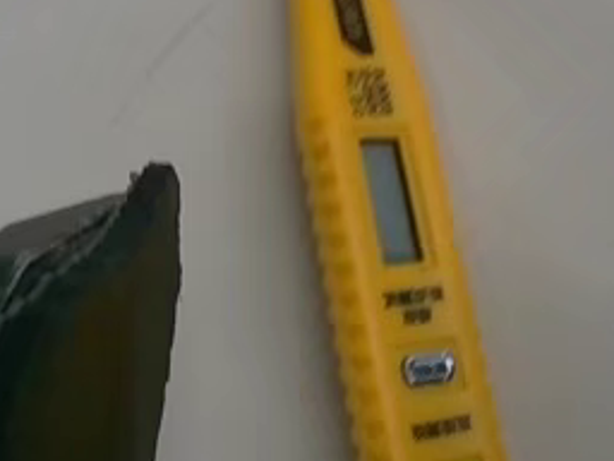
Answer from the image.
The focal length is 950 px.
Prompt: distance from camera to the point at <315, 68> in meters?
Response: 0.146 m

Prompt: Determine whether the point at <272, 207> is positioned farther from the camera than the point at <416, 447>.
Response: Yes

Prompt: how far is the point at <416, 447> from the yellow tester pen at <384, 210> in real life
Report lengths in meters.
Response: 0.035 m

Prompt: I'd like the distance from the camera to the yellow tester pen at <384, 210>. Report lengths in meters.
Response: 0.140 m

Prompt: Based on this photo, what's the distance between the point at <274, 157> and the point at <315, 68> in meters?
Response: 0.017 m

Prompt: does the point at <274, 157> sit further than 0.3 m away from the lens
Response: No

